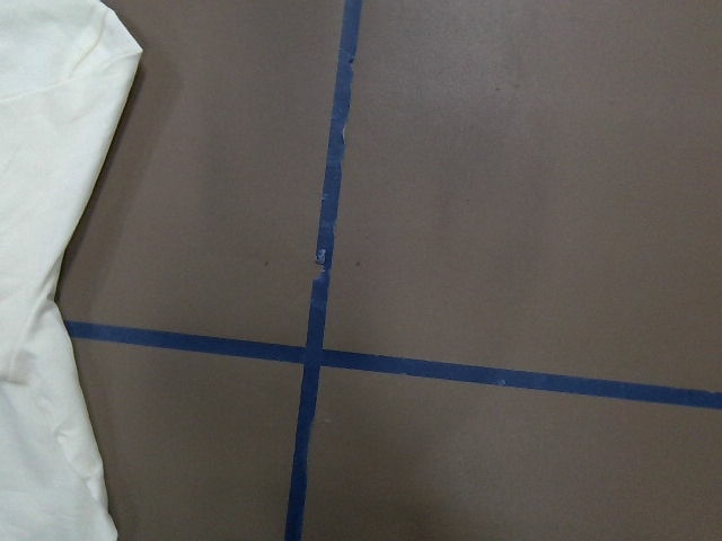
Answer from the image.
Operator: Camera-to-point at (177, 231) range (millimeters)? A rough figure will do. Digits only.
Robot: 312
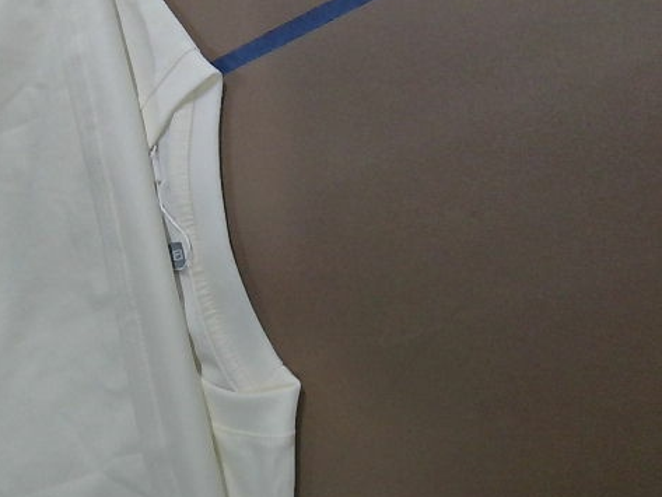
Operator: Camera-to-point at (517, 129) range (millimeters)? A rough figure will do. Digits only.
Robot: 276
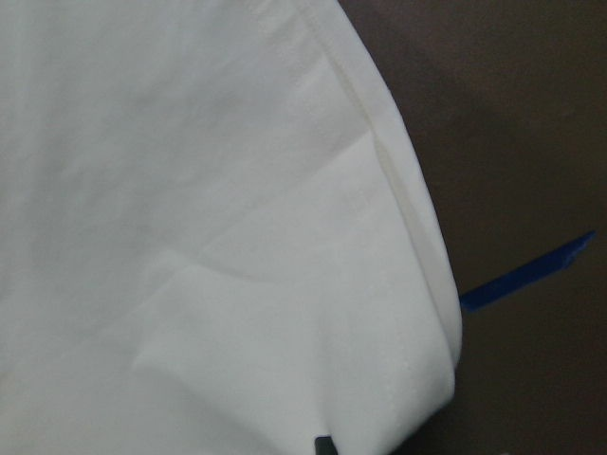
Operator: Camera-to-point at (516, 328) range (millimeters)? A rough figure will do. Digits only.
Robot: 217
